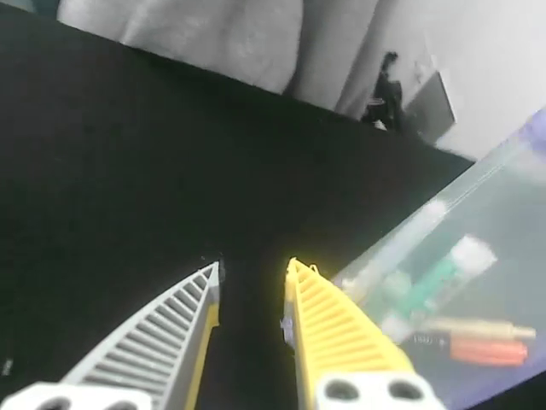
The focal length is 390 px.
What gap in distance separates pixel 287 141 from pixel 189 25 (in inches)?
6.30

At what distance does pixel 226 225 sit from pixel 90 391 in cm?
25.7

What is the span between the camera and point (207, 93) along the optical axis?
41.4cm

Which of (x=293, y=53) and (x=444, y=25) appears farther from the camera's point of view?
(x=444, y=25)

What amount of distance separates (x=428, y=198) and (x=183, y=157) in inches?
10.34

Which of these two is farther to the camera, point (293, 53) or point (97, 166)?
point (293, 53)

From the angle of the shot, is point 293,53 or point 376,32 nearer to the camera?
point 293,53

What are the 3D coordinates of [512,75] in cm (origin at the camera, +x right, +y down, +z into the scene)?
(67.1, -33.3, 104.0)

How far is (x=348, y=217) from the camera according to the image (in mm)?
373

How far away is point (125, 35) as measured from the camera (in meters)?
0.424

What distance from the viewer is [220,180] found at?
13.97 inches

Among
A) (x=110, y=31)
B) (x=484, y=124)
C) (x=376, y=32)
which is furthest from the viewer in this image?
(x=484, y=124)

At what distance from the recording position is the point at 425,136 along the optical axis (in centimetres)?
140.3

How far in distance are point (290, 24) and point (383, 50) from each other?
37.7cm

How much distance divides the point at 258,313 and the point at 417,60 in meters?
1.506

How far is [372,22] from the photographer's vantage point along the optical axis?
665mm

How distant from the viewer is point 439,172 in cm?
44.9

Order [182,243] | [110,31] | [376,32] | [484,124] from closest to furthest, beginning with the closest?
[182,243] < [110,31] < [376,32] < [484,124]

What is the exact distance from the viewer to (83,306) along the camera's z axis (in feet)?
0.866

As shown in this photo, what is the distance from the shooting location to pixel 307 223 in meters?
0.355

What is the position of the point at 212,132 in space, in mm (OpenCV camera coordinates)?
(-51, -66, 385)

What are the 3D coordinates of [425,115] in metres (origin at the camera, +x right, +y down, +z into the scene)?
(0.593, -0.306, 1.419)

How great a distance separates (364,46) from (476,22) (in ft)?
2.425
